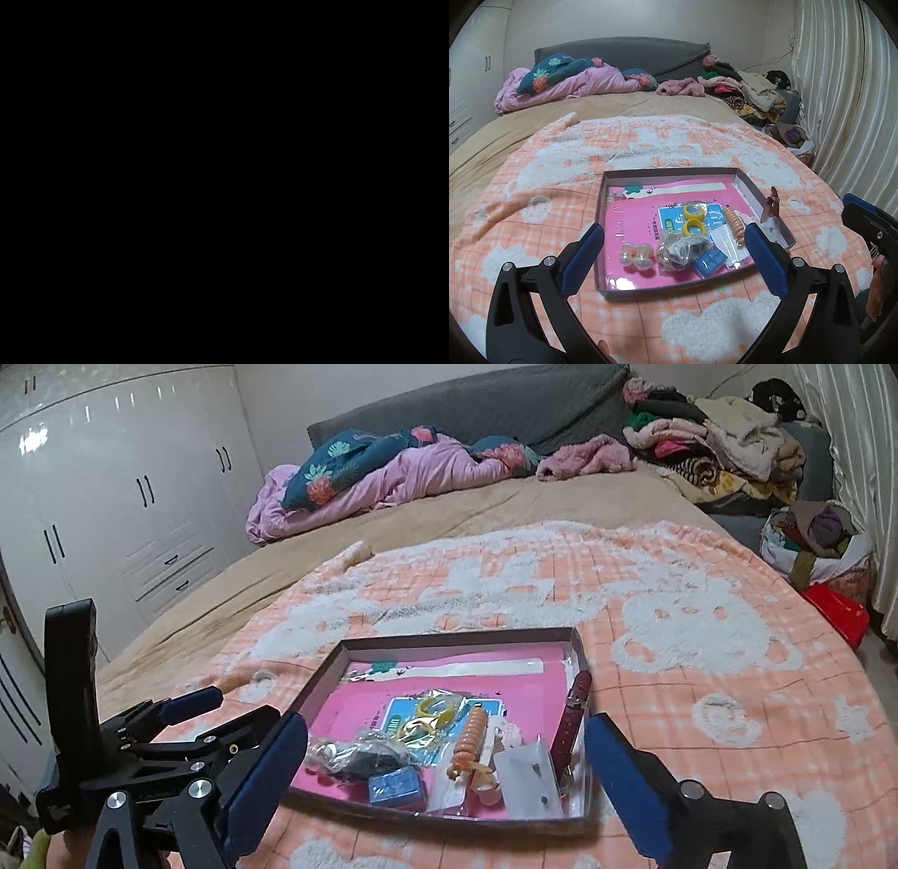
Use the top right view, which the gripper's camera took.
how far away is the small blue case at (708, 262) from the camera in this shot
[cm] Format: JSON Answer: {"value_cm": 20.5}
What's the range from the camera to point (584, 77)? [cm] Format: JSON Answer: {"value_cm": 106.6}
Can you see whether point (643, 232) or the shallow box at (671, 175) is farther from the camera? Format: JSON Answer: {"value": "shallow box at (671, 175)"}
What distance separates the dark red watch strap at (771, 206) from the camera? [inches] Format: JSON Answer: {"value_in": 11.1}
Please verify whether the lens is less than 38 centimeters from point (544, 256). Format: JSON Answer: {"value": true}
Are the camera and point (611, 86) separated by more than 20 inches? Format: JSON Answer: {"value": true}
